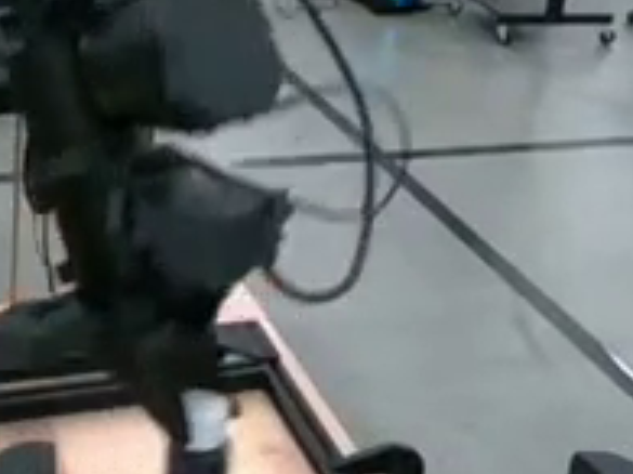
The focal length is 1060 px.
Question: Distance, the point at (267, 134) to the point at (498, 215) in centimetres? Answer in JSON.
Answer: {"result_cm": 86}

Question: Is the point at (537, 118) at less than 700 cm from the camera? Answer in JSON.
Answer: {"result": true}

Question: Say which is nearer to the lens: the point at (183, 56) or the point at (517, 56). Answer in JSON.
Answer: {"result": "point at (183, 56)"}

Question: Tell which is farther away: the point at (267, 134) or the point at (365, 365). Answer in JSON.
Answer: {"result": "point at (267, 134)"}

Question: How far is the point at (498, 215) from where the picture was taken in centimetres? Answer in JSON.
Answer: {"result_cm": 343}

